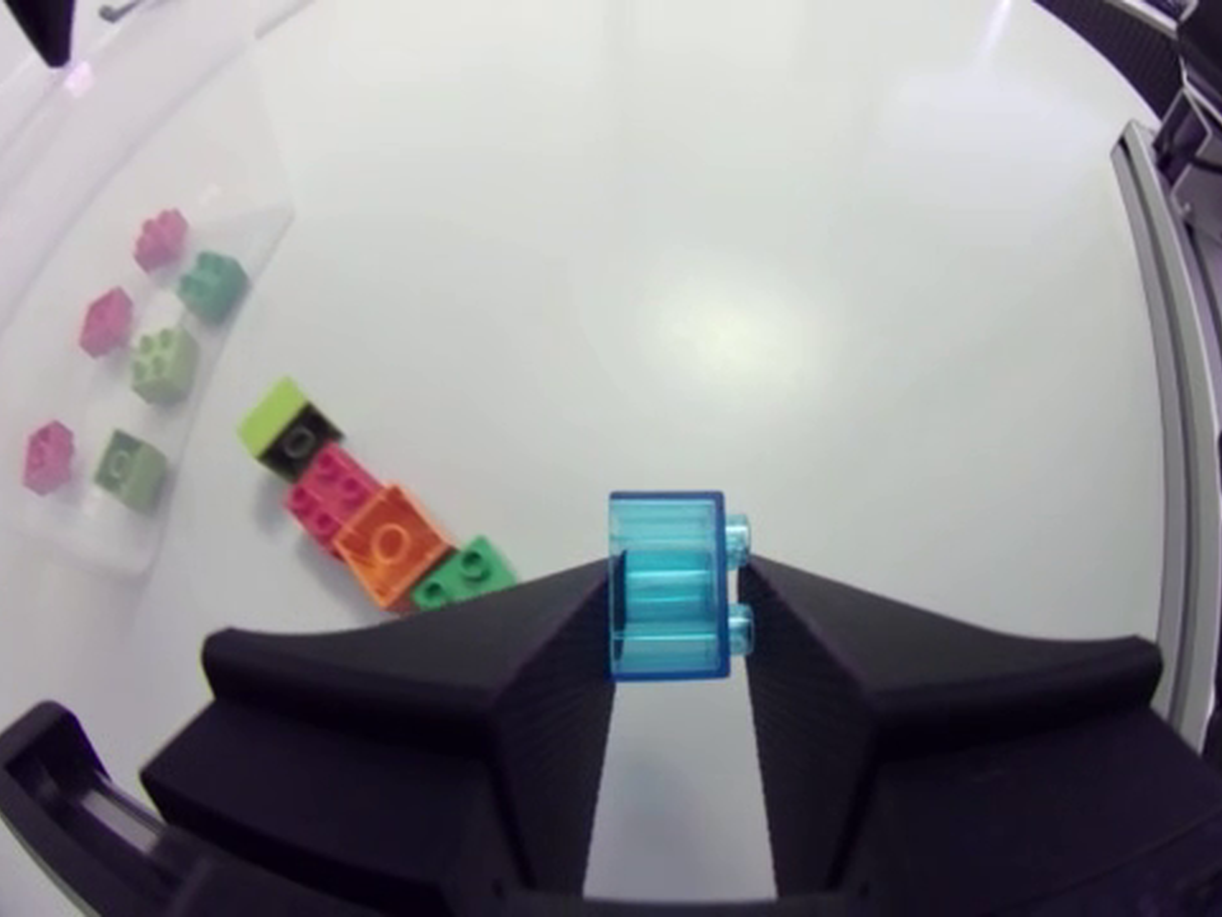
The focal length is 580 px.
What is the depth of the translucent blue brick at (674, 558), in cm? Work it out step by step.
Real size ≈ 3.3 cm
Edges: (674, 492), (674, 681)
Apparent size = 681 - 492 = 189 px
Distance from the camera = focal length × real size / apparent size = 580 × 3.3 / 189 = 10.1 cm
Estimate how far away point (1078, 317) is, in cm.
24.2
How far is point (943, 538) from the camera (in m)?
0.19
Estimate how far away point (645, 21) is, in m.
0.37
